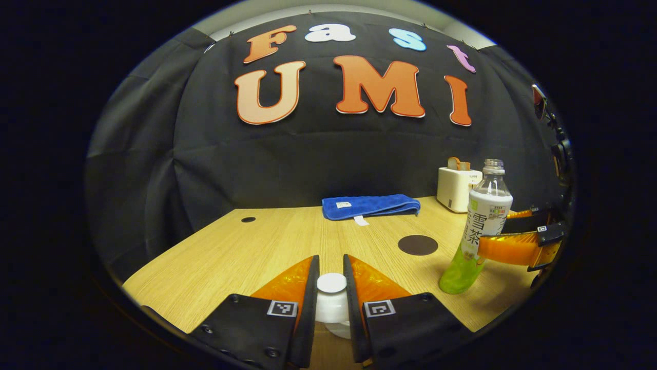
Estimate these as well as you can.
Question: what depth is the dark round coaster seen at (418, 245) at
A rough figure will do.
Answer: About 13 inches.

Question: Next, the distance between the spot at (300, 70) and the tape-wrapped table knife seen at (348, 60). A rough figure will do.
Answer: Not in the image.

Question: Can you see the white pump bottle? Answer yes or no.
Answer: No.

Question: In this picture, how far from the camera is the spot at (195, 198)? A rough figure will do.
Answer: About 22 inches.

